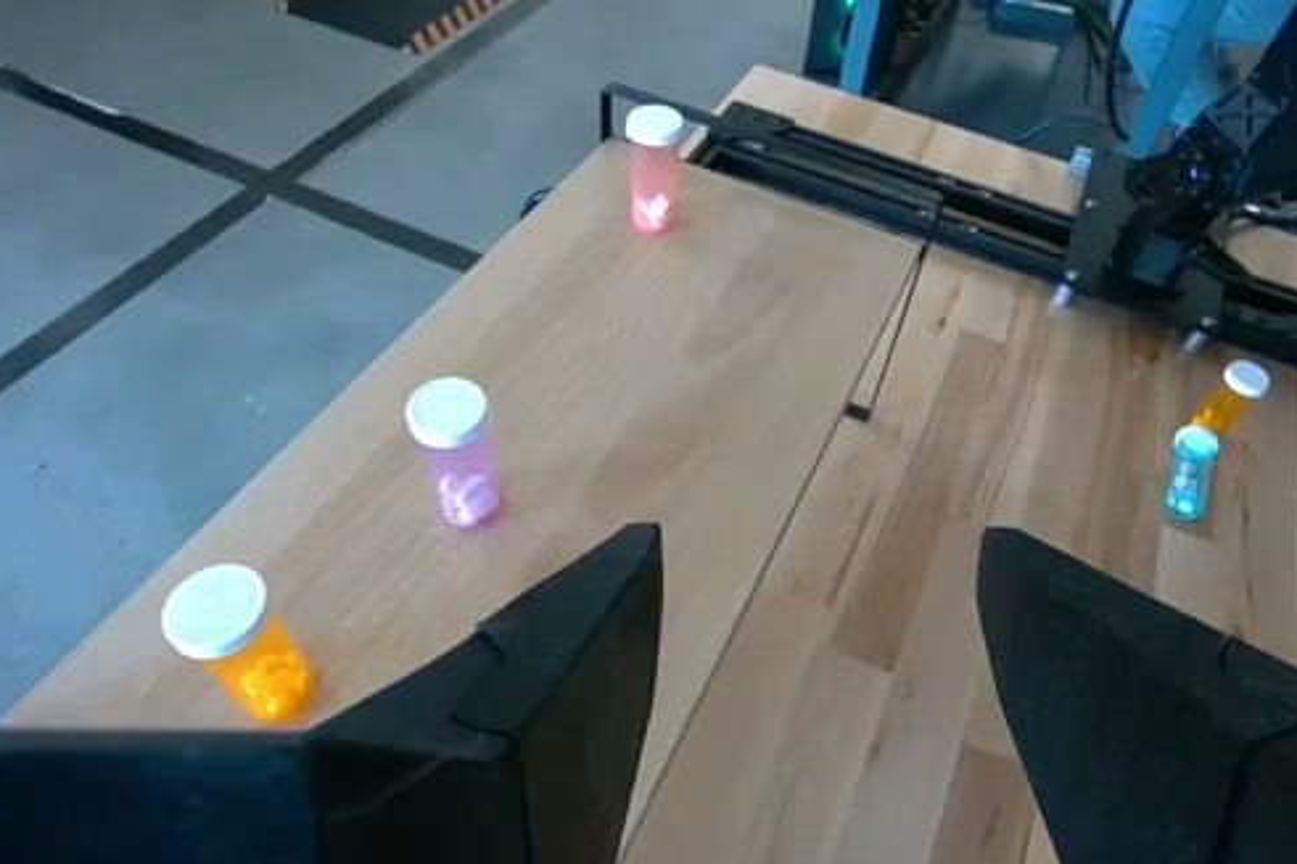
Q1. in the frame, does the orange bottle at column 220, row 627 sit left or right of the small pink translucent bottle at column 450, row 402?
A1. Left.

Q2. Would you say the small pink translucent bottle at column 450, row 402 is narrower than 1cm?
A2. No.

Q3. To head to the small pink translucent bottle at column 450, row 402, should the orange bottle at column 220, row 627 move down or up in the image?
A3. Up.

